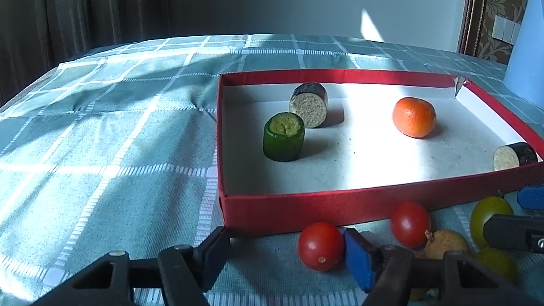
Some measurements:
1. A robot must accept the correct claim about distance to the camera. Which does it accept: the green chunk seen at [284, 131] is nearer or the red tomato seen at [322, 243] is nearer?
The red tomato is nearer.
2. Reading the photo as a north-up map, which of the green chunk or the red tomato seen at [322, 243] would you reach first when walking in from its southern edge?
The red tomato.
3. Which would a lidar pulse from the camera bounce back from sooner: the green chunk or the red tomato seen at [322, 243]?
The red tomato.
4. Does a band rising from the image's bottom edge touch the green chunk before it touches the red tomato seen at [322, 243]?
No.
